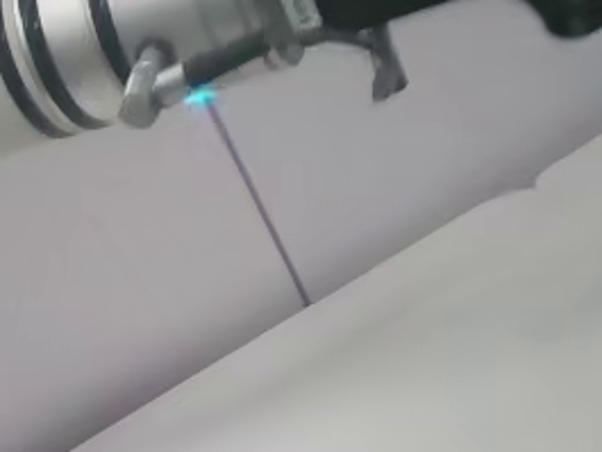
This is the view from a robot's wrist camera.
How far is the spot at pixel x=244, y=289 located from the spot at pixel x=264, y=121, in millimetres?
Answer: Roughly 109 mm in a straight line.
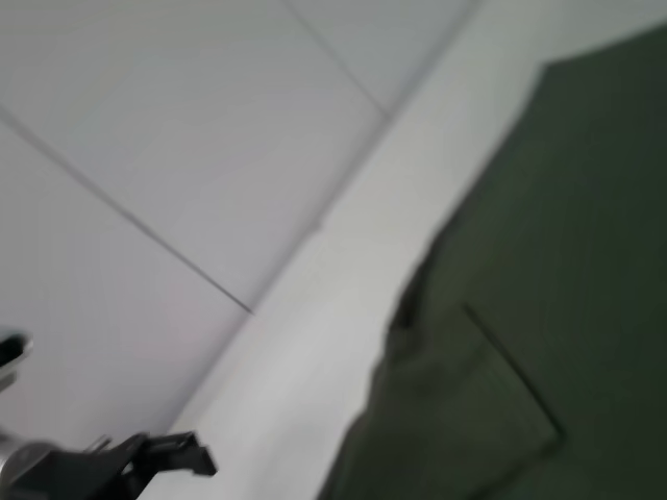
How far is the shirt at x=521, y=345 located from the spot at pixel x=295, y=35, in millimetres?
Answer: Roughly 644 mm in a straight line.
